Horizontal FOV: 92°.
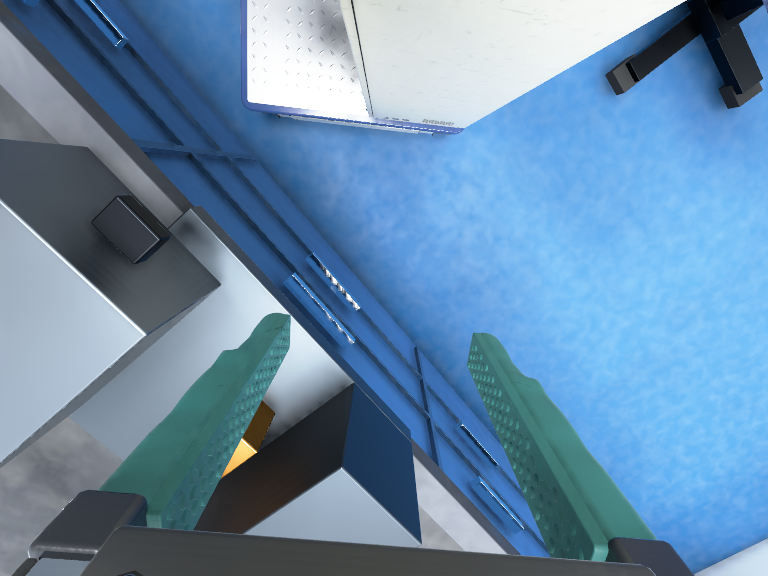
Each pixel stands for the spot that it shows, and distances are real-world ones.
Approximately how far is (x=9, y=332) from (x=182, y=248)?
131 mm

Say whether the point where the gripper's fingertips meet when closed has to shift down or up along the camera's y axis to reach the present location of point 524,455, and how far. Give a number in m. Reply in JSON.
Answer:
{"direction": "down", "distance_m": 0.023}

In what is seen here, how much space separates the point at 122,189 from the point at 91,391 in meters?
0.17

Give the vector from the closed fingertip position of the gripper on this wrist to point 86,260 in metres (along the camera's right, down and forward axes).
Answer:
(-0.192, -0.041, 0.073)

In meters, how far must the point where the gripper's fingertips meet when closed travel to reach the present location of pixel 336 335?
0.57

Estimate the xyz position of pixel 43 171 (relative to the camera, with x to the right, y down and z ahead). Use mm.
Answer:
(-238, -81, 257)

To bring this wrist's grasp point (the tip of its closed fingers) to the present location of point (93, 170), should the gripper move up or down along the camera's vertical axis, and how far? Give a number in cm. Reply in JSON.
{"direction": "up", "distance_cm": 12.0}

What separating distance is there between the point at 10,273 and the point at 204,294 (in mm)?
120

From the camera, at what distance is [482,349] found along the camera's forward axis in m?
0.15

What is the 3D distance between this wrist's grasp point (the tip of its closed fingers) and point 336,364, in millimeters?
225

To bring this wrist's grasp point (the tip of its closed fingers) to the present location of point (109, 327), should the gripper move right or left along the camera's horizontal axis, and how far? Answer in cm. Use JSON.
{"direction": "left", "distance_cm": 17.7}

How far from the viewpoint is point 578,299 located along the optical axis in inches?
50.80

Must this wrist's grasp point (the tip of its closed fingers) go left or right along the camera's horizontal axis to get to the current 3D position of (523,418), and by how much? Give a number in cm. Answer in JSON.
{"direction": "right", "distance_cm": 4.2}

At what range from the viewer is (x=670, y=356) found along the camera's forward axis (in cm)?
135.5

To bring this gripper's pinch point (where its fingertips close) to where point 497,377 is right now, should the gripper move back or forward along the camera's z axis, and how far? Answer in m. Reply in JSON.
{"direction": "back", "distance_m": 0.037}

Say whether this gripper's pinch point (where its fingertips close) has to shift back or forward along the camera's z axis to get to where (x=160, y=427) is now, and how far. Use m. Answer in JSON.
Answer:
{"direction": "back", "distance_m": 0.079}

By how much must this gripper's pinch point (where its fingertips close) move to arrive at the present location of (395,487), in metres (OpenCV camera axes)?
(0.011, 0.148, 0.151)

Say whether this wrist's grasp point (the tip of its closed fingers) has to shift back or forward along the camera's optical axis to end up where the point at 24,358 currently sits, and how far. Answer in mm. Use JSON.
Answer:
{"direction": "forward", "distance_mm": 80}

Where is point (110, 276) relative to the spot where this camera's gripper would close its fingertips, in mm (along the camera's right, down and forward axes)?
(-182, -31, 81)

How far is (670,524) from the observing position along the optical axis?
1592 mm
